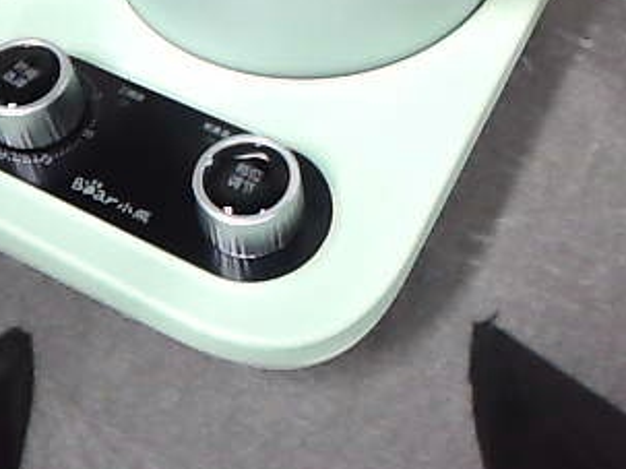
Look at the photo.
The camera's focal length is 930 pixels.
Question: Range to the point at (482, 259) in centimetres?
Answer: around 35.0 cm

Question: Depth to the point at (569, 267), please. (in centimetres)
Answer: around 34.9 cm

Question: How far from the camera would you say the point at (490, 348) is in centimetres?
Answer: around 11.5 cm

Question: At what distance from the camera does the point at (323, 222) appear in centimetres?
Answer: around 29.4 cm

Question: Does the gap between the lens and the point at (56, 356) exceed 26 cm?
Answer: yes

Question: Find the depth of the point at (515, 370). (in centimetres)
Answer: around 10.9 cm

